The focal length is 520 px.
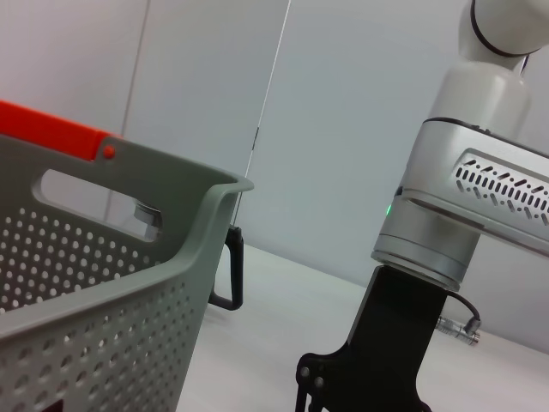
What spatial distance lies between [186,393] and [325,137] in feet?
1.84

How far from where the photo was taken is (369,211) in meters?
0.88

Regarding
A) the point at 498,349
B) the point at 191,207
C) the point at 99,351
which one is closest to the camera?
the point at 99,351

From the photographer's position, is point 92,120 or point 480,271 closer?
point 92,120

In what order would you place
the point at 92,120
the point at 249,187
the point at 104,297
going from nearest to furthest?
1. the point at 104,297
2. the point at 249,187
3. the point at 92,120

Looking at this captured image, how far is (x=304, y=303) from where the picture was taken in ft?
2.33

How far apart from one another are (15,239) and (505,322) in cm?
71.2

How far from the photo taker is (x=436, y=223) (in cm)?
32.5

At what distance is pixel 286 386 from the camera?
48.0 cm

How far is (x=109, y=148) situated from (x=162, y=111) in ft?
0.98

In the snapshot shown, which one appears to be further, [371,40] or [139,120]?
[371,40]

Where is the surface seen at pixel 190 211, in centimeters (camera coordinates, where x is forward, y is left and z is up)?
(34.4, 5.2, -0.1)

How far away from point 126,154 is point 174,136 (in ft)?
1.10

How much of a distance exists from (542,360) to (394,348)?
0.52 m

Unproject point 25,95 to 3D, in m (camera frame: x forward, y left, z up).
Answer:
(0.466, 0.215, 0.101)

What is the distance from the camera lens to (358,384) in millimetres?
347

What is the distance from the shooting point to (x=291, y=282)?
2.587 feet

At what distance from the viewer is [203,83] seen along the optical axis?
0.72 meters

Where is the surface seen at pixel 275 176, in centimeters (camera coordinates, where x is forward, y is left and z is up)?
(93.0, -1.3, 5.9)

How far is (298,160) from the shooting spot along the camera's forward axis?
2.992 ft

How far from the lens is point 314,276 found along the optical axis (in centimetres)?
85.3

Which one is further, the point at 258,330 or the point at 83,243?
the point at 258,330

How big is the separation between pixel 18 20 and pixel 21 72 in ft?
0.14
